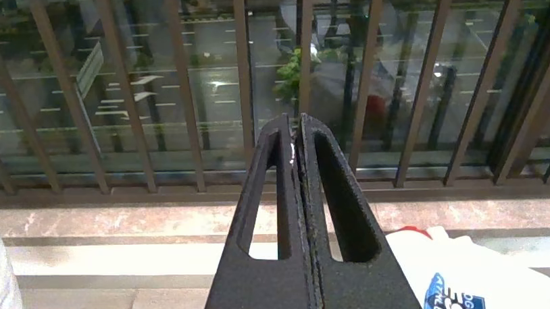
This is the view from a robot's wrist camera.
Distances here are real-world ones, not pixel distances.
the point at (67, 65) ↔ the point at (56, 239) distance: 47.7 centimetres
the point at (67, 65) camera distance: 91.3 centimetres
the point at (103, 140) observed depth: 106.7 centimetres
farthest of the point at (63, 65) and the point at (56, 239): the point at (56, 239)
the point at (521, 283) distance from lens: 93.3 centimetres
